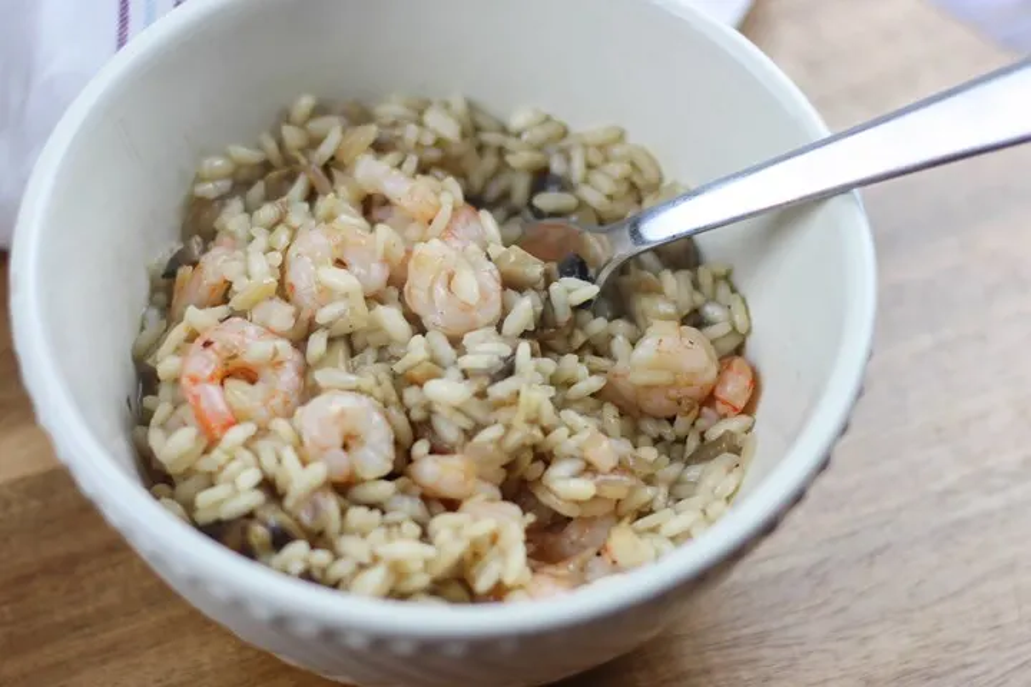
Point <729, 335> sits 0.371 metres from the camera.
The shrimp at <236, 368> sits 0.342 metres from the camera.
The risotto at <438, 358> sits 0.350 metres from the camera.
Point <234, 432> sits 0.331 metres from the camera.
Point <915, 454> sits 0.394 metres from the camera.
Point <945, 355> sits 0.410 metres from the camera.
